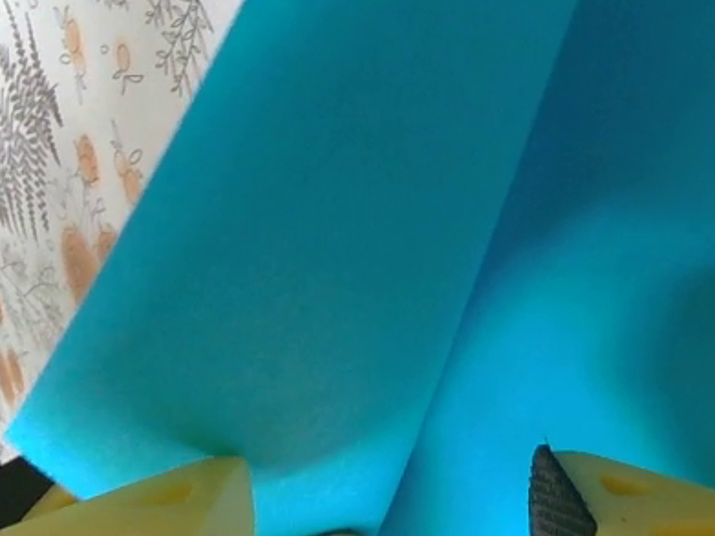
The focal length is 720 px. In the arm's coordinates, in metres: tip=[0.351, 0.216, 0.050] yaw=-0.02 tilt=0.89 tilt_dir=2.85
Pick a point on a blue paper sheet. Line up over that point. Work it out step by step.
Blue paper sheet: at (275, 306)
Where the gripper would land: (556, 401)
Gap right in the image ≈ -0.011 m
Gap up in the image ≈ 0.024 m
Image right, in the arm's axes = (cos(yaw), sin(yaw)) = (cos(-0.02), sin(-0.02)) = (1.000, -0.020)
Image up, in the arm's axes = (-sin(yaw), cos(yaw)) = (0.020, 1.000)
Move = gap right × image right + gap up × image up = -0.011 × (1.000, -0.020) + 0.024 × (0.020, 1.000) = (-0.011, 0.024) m
Target = tip + move = (0.351, 0.216) + (-0.011, 0.024) = (0.340, 0.240) m
Distance to move = √((-0.011)² + 0.024²) = 0.026 m
Already lined up (within 0.02 m)? 0.026 ≥ 0.02, so no
